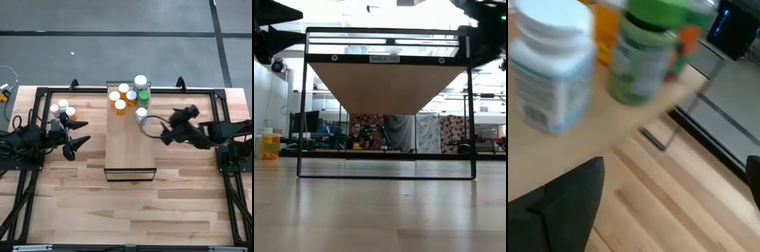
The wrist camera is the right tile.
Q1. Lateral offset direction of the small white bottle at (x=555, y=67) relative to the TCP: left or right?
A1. Left

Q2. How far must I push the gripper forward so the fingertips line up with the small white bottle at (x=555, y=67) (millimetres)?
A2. 40 millimeters

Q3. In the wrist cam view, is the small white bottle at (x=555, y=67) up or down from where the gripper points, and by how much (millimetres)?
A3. Up 41 millimeters

